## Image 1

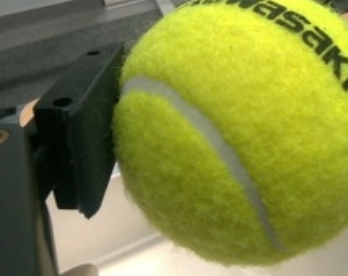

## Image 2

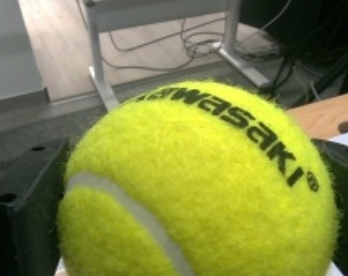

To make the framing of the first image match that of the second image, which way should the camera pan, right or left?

right

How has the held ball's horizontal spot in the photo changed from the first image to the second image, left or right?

left

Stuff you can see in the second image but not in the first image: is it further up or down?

up

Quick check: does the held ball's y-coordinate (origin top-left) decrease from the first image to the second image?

no

